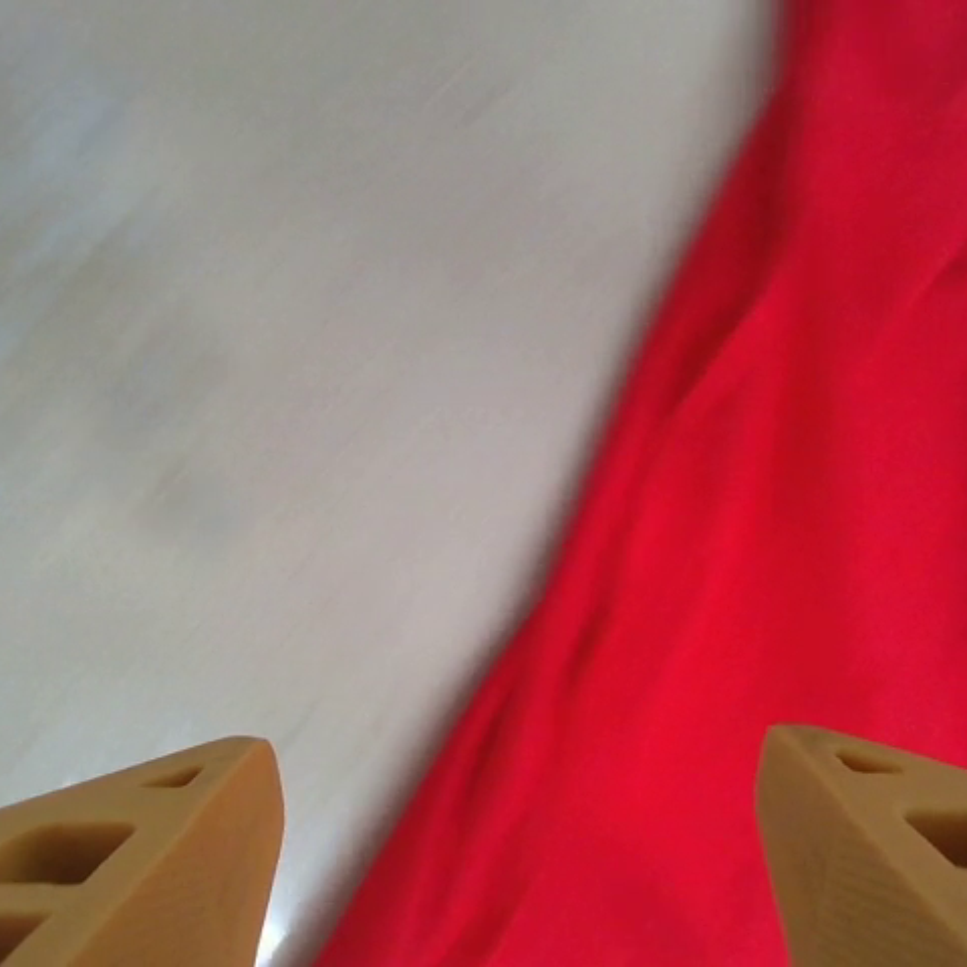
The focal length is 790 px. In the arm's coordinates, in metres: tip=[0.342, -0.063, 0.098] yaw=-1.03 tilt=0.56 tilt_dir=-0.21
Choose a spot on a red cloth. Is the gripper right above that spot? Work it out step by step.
Red cloth: at (869, 512)
Spot straight below the gripper: (365, 619)
Gap right in the picture ~ 0.132 m
Gap up in the picture ~ 0.018 m
Picture right, in the arm's axes = (cos(yaw), sin(yaw)) = (cos(-1.03), sin(-1.03)) = (0.515, -0.857)
Picture up, in the arm's axes = (-sin(yaw), cos(yaw)) = (0.857, 0.515)
Move = gap right * picture right + gap up * picture up = 0.132 * (0.515, -0.857) + 0.018 * (0.857, 0.515) = (0.083, -0.104) m
New position = tip + move = (0.342, -0.063) + (0.083, -0.104) = (0.425, -0.167) m
Length of the move = sqrt(0.083**2 + (-0.104)**2) = 0.133 m
Lined up (within 0.02 m)? 0.133 >= 0.02, so no
